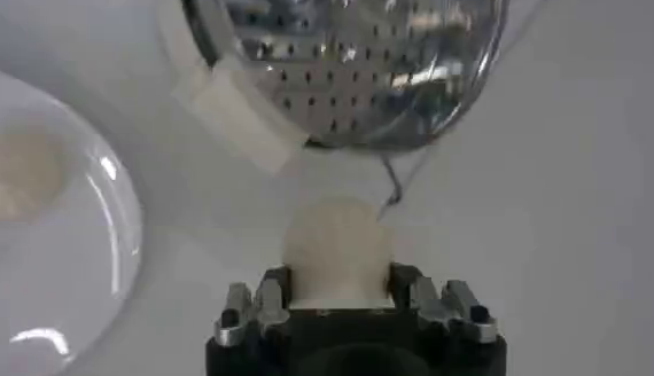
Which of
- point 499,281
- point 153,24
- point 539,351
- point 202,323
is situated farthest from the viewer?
point 539,351

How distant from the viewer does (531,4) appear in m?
0.717

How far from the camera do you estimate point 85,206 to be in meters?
0.374

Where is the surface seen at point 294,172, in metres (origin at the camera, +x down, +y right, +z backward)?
(-0.021, -0.044, -0.507)

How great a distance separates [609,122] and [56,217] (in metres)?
1.174

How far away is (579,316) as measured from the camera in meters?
1.049

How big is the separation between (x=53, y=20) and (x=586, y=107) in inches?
40.28

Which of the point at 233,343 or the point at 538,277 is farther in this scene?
the point at 538,277

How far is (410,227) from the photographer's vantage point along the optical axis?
64.1cm

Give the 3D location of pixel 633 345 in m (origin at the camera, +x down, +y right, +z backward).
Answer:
(0.423, 0.824, -1.002)

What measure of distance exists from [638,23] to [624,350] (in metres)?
0.854

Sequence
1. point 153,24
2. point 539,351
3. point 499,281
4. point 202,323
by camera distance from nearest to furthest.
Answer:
point 153,24, point 202,323, point 499,281, point 539,351

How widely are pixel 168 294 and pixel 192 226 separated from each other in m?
0.084

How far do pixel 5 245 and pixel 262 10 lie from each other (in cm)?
32.5

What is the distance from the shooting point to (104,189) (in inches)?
14.81

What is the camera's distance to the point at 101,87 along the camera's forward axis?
14.74 inches

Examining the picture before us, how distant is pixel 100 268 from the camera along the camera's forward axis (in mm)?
388

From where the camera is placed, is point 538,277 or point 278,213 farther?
point 538,277

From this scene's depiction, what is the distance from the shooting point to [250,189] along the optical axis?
0.477 meters

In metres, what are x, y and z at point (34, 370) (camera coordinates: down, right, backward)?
(0.185, -0.295, -0.372)

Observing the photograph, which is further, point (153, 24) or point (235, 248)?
point (235, 248)

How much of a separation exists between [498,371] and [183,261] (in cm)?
39.8

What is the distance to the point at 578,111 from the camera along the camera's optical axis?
863 mm
